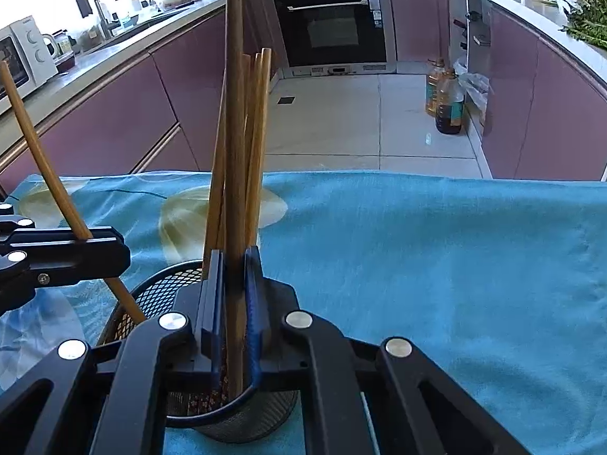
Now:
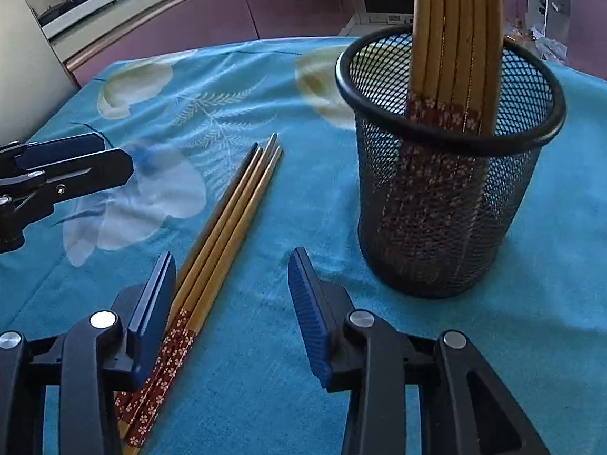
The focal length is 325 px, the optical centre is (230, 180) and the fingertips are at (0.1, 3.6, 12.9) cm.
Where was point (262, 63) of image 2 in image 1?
[136, 205]
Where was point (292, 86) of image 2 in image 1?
[156, 234]
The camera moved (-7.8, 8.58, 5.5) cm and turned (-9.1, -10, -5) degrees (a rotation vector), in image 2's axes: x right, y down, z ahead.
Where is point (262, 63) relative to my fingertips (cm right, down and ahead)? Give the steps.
Same point in image 1: (136, 205)
Lens distortion: too large to triangulate
Depth: about 32.1 cm
Right of the camera: about 3.3 cm
Down from the camera: about -12.2 cm
Offset = (right, down, depth) - fingertips = (3.3, -12.2, 32.1) - (0.1, 3.6, 12.9) = (3.2, -15.8, 19.2) cm
Between the fingers? no
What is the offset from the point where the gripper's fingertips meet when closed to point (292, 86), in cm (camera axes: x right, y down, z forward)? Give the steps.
Same point in image 1: (156, 234)
Lens distortion: too large to triangulate
Depth: about 28.5 cm
Right of the camera: about 5.7 cm
Down from the camera: about -8.6 cm
Offset = (right, down, depth) - fingertips = (5.7, -8.6, 28.5) - (0.1, 3.6, 12.9) = (5.6, -12.2, 15.6) cm
Between the fingers? no
